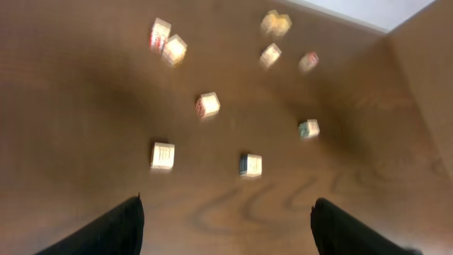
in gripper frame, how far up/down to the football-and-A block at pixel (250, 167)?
Down by 17.5 centimeters
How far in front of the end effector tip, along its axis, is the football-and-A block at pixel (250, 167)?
27.2 centimeters
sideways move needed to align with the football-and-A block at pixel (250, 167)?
Right by 4.1 centimeters
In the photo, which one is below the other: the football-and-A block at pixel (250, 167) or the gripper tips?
The gripper tips
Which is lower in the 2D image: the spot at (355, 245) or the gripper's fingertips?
The spot at (355, 245)
